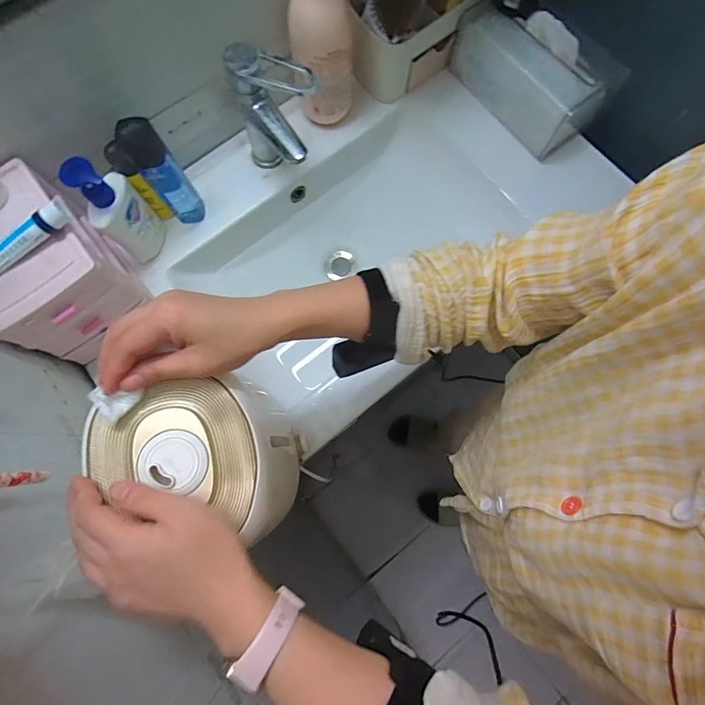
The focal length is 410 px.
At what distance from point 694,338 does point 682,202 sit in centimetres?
7.5

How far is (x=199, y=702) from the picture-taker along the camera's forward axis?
334mm

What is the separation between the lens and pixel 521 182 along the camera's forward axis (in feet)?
2.10

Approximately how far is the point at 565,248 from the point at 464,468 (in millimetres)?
341

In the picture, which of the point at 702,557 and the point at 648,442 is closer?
the point at 702,557

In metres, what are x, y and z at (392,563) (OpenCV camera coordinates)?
(0.125, 0.654, 1.261)

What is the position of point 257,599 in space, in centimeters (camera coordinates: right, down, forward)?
(-5.9, 15.4, 25.4)

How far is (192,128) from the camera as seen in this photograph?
58.0cm

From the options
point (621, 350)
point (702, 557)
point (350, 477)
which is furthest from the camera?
point (350, 477)

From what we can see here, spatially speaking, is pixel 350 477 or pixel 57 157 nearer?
pixel 57 157

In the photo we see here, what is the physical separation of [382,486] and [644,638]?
44.57 inches

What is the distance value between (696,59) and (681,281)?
465mm

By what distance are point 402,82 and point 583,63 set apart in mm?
248

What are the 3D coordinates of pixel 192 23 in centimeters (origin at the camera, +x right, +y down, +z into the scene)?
(-18.6, -38.2, 47.2)

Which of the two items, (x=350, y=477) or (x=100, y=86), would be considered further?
(x=350, y=477)

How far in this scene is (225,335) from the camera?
0.984 feet

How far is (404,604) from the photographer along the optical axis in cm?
109.7

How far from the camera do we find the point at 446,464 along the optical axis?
1.33 meters

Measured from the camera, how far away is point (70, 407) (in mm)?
488

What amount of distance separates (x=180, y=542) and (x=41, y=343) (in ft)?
1.21

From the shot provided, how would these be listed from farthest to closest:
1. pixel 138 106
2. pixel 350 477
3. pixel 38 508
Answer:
1. pixel 350 477
2. pixel 138 106
3. pixel 38 508

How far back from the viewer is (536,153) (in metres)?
0.61

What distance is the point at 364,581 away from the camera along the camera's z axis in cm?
122.4
